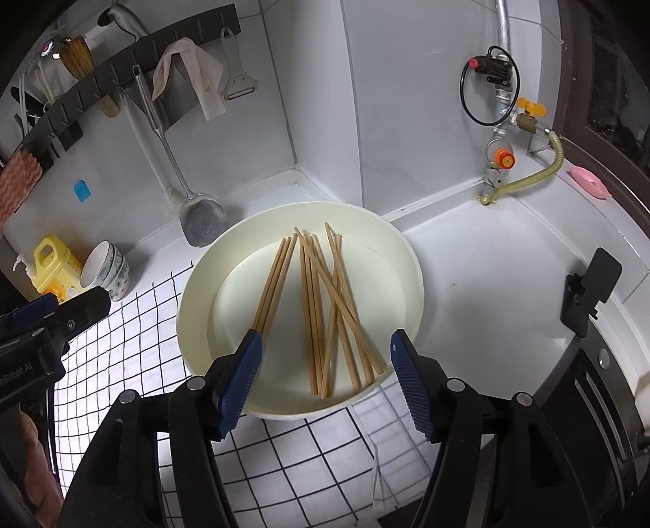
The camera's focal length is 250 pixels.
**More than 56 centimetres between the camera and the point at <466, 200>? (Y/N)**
N

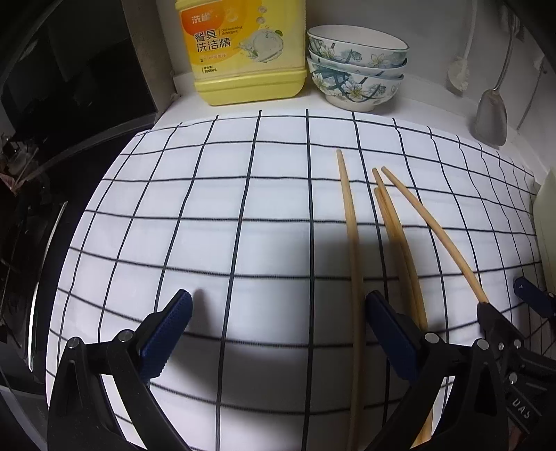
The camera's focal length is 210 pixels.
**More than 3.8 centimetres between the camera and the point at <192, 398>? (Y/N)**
Y

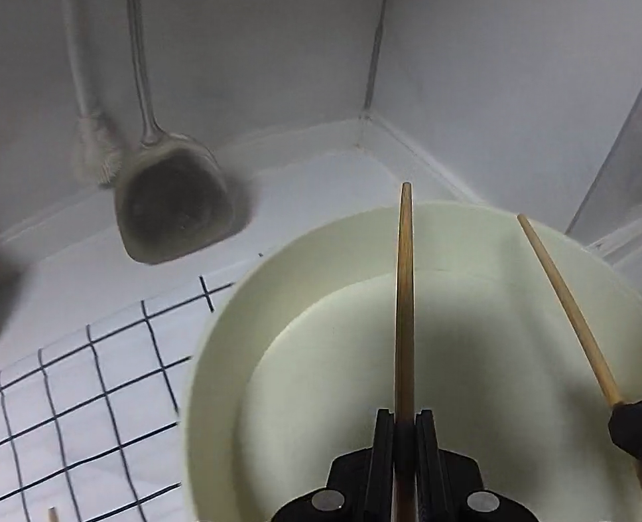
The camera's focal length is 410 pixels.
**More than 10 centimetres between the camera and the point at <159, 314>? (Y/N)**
Y

